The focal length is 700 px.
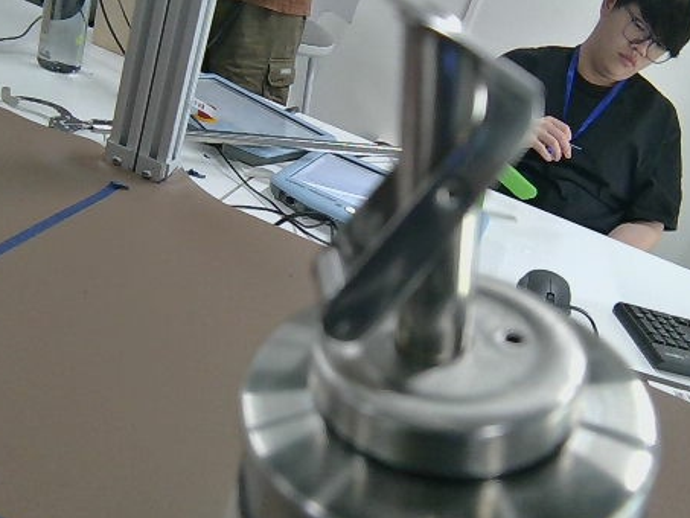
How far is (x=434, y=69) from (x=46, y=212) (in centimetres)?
50.2

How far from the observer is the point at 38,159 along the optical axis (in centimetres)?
64.7

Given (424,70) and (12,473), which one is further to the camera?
(12,473)

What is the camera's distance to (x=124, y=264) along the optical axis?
54.9cm

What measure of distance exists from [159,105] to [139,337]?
0.811 feet

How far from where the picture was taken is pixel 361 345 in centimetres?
16.8

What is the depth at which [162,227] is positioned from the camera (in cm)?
61.5

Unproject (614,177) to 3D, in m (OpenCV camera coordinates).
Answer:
(0.594, -0.180, 1.546)

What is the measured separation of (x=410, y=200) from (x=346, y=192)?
854 mm

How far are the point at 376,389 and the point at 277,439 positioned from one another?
0.089 feet

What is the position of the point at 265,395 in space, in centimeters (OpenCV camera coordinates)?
(-2.0, 3.4, 17.5)

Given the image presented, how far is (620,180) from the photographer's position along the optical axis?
1549 millimetres

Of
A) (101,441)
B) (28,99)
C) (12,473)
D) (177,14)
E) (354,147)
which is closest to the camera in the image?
(12,473)

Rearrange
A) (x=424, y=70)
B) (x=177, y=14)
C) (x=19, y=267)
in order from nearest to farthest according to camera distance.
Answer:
1. (x=424, y=70)
2. (x=19, y=267)
3. (x=177, y=14)

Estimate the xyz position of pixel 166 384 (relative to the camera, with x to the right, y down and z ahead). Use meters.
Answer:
(-0.113, 0.080, 0.450)

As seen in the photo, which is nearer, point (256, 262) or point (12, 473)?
point (12, 473)

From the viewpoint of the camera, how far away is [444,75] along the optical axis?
145mm

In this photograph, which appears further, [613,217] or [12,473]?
[613,217]

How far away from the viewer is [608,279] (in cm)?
111.1

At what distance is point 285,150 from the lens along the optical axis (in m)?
1.066

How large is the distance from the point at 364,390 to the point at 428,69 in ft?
0.233

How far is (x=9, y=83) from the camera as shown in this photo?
103.7cm
